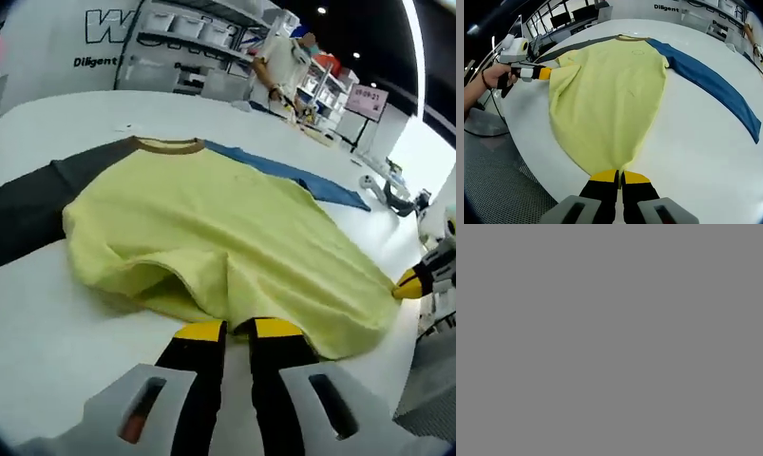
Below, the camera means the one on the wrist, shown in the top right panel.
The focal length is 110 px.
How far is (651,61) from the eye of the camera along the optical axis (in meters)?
0.227

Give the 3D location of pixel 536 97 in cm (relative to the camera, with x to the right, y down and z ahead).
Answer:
(-19.9, -4.1, 23.5)

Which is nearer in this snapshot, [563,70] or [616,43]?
[563,70]

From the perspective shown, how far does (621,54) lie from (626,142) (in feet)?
0.769

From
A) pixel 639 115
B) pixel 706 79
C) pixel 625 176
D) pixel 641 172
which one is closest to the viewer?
pixel 625 176

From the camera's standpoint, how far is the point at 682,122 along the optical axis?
5.28 inches

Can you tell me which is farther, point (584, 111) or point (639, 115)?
point (584, 111)

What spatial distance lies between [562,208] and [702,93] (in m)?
0.249

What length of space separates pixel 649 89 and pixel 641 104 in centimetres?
3.6

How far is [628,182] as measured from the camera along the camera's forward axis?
3.02 inches

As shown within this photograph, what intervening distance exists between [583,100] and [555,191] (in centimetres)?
15.4

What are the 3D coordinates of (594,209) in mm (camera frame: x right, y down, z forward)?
(-12, 56, 44)

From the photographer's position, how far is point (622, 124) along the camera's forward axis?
0.483 feet

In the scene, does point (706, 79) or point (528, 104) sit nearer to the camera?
point (706, 79)

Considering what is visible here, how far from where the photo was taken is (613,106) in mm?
168

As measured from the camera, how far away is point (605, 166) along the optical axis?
0.392 ft

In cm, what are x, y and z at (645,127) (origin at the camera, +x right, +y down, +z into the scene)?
(4.2, 2.0, 13.6)

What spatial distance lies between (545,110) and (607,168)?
0.553ft

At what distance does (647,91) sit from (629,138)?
0.087 meters

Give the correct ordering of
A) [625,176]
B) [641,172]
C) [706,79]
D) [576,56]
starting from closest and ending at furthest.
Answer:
1. [625,176]
2. [641,172]
3. [706,79]
4. [576,56]

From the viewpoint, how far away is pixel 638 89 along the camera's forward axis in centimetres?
18.0

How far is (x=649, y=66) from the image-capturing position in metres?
0.215

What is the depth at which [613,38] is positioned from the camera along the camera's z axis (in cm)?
35.5
